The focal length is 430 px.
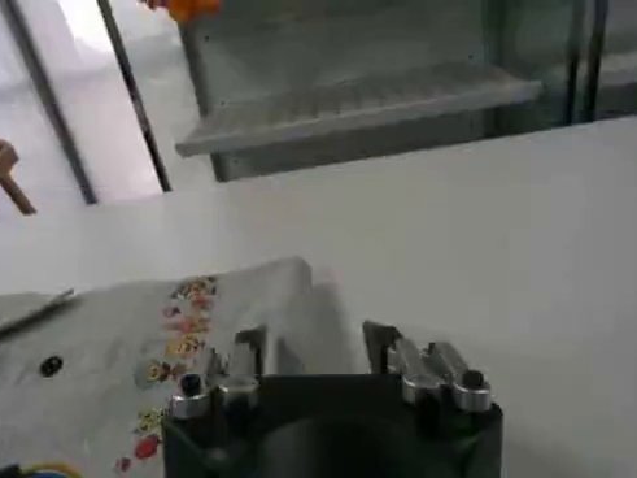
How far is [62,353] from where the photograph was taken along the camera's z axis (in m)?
0.26

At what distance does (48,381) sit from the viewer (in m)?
0.24

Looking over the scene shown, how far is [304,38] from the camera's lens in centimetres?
132.7

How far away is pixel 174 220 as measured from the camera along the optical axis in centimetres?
49.1

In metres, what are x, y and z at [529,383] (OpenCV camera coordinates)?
(0.107, 0.073, 0.218)

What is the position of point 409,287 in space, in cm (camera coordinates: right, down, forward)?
(6.4, 3.5, 30.7)

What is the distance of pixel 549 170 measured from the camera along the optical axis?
1.444ft

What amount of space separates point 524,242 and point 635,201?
0.366 feet

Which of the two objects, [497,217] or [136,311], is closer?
[136,311]

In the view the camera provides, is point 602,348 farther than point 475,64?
No

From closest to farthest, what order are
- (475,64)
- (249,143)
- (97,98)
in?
(249,143)
(475,64)
(97,98)

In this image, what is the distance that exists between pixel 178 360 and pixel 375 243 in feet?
0.63

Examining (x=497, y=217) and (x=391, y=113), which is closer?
(x=497, y=217)

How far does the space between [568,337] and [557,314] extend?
0.02 metres

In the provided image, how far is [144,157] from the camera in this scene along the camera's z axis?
176.3 cm

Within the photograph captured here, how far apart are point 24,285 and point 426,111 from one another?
0.91 m

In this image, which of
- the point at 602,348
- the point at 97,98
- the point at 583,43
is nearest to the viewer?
the point at 602,348

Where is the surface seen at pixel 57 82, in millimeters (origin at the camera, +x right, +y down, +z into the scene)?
(-1018, -609, 1646)

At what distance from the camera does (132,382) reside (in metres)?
0.23

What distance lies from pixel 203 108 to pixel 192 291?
4.132 feet

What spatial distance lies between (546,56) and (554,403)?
3.412 ft

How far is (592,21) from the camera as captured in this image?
34.12 inches

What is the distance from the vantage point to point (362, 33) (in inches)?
51.84
